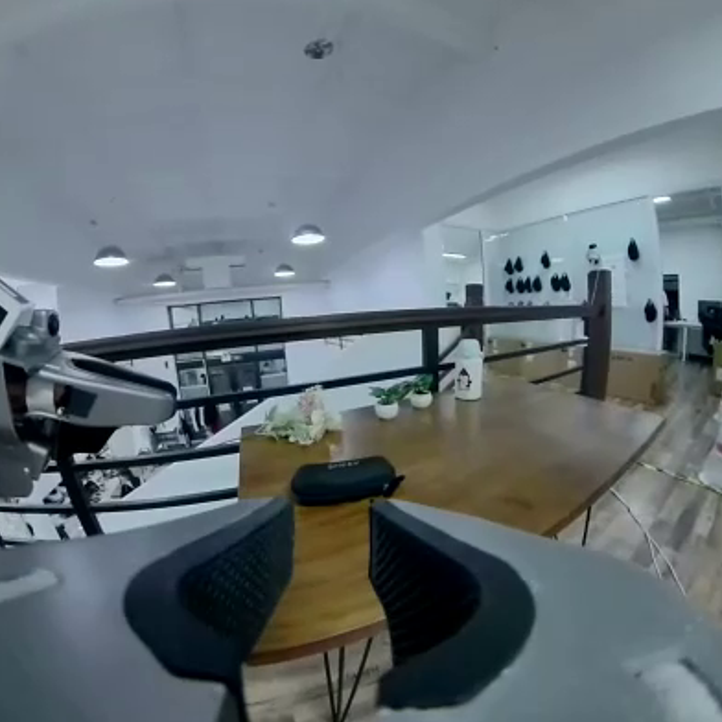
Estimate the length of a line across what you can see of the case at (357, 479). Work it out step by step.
Physical size: about 16.7 cm
Endpoints: (291, 488), (399, 475)
Size in pixels = sqrt((399 - 291)^2 + (488 - 475)^2) = 109 px
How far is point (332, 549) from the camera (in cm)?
30.9
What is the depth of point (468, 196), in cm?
229.1
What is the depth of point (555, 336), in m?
3.164
